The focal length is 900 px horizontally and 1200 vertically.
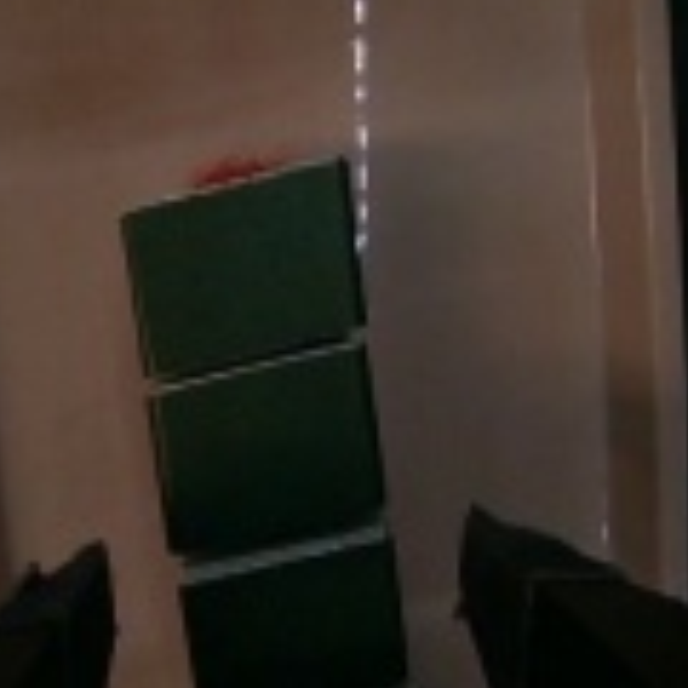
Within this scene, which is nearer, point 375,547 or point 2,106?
point 375,547

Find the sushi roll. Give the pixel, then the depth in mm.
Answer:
(272, 513), 145 mm

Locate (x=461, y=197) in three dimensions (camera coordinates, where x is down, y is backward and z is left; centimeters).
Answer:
(-2.3, -20.4, -2.5)

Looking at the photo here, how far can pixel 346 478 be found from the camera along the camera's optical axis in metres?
0.146

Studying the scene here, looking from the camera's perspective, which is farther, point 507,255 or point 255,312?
point 507,255

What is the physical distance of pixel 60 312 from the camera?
19.1cm

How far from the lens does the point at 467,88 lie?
0.665 feet

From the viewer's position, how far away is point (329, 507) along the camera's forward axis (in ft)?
0.478

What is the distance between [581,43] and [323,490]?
0.340ft

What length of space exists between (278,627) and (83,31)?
10.4cm

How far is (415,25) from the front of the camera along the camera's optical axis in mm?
200

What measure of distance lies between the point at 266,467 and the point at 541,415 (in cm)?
8.6

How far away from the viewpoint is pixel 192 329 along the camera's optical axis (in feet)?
0.465

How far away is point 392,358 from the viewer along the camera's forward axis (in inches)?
8.00

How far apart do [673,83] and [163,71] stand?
0.111 metres

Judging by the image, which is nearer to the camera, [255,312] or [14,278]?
[255,312]

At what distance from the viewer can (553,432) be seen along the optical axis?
0.686 feet

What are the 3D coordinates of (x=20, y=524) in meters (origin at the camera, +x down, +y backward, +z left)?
(0.030, -0.191, 0.072)
